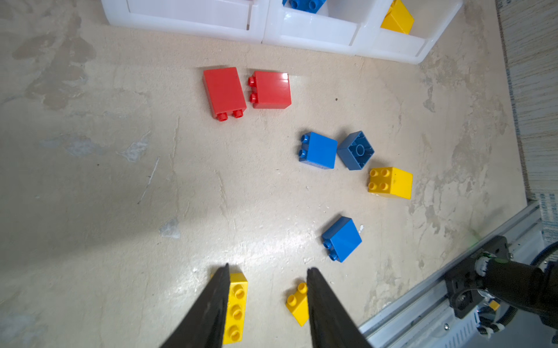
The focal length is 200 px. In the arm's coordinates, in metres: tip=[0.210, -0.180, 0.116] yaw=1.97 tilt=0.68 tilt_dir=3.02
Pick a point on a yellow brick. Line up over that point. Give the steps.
Yellow brick: at (239, 283)
Going straight down, the gripper lands at: (227, 236)
Error right in the image ≈ 0.008 m
Error up in the image ≈ -0.036 m
Image right, in the arm's axes = (cos(yaw), sin(yaw)) = (cos(1.97), sin(1.97)) = (-0.389, 0.921)
Image up, in the arm's axes = (-sin(yaw), cos(yaw)) = (-0.921, -0.389)
Move = error right × image right + error up × image up = 0.008 × (-0.389, 0.921) + (-0.036) × (-0.921, -0.389) = (0.030, 0.021) m
Target = tip + move = (0.210, -0.180) + (0.030, 0.021) = (0.240, -0.159) m
Length of the move = √(0.030² + 0.021²) = 0.037 m
Lined up before the move (within 0.02 m)? 0.037 ≥ 0.02, so no
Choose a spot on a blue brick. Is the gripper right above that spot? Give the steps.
Blue brick: at (341, 237)
Going straight down, the gripper lands at: (227, 236)
Error right in the image ≈ 0.128 m
Error up in the image ≈ -0.010 m
Image right, in the arm's axes = (cos(yaw), sin(yaw)) = (cos(1.97), sin(1.97)) = (-0.389, 0.921)
Image up, in the arm's axes = (-sin(yaw), cos(yaw)) = (-0.921, -0.389)
Move = error right × image right + error up × image up = 0.128 × (-0.389, 0.921) + (-0.010) × (-0.921, -0.389) = (-0.041, 0.122) m
Target = tip + move = (0.210, -0.180) + (-0.041, 0.122) = (0.169, -0.058) m
Length of the move = √((-0.041)² + 0.122²) = 0.129 m
Lined up (within 0.02 m)? 0.129 ≥ 0.02, so no
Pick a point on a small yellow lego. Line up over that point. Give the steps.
Small yellow lego: at (390, 180)
Going straight down, the gripper lands at: (227, 236)
Error right in the image ≈ 0.191 m
Error up in the image ≈ 0.052 m
Image right, in the arm's axes = (cos(yaw), sin(yaw)) = (cos(1.97), sin(1.97)) = (-0.389, 0.921)
Image up, in the arm's axes = (-sin(yaw), cos(yaw)) = (-0.921, -0.389)
Move = error right × image right + error up × image up = 0.191 × (-0.389, 0.921) + 0.052 × (-0.921, -0.389) = (-0.122, 0.156) m
Target = tip + move = (0.210, -0.180) + (-0.122, 0.156) = (0.088, -0.024) m
Length of the move = √((-0.122)² + 0.156²) = 0.198 m
Lined up before the move (within 0.02 m)? 0.198 ≥ 0.02, so no
